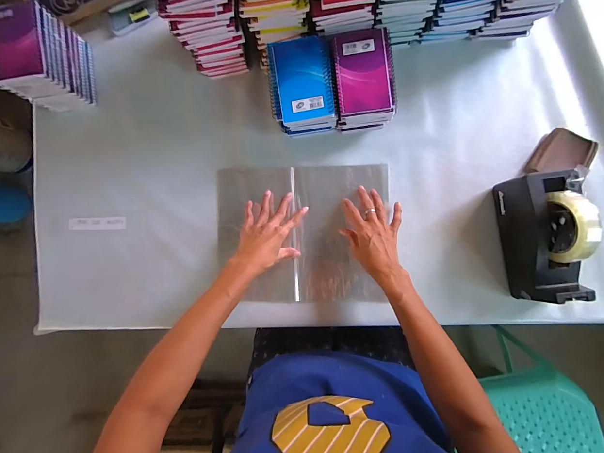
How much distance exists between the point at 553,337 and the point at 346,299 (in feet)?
5.190

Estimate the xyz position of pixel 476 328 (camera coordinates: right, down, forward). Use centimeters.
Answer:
(84.0, 49.1, 136.0)

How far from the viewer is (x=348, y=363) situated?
0.464 m

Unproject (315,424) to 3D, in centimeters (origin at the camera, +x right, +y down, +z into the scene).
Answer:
(1.4, 20.4, 29.2)

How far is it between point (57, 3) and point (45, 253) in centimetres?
49.4

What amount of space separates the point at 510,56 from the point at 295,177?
0.466 meters

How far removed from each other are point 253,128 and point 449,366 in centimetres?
52.1

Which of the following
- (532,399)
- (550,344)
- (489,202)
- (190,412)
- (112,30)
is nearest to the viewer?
(489,202)

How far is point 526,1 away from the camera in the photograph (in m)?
0.438

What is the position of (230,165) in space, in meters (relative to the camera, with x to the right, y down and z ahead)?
(-0.142, -0.122, 0.560)

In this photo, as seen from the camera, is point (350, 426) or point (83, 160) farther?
point (83, 160)

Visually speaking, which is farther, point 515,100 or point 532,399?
point 532,399

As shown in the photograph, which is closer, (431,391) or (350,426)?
(350,426)

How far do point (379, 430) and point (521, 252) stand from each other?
368mm

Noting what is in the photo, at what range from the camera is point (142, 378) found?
0.334m

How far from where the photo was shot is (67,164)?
1.996 feet

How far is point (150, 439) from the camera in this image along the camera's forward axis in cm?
29.1

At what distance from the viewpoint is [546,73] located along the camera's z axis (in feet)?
1.731

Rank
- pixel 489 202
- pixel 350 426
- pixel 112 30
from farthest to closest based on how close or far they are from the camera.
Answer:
pixel 112 30 > pixel 489 202 > pixel 350 426

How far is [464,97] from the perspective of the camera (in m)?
0.537

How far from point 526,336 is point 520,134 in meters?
1.483

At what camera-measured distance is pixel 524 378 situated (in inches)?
28.89

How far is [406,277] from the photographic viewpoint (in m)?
0.439
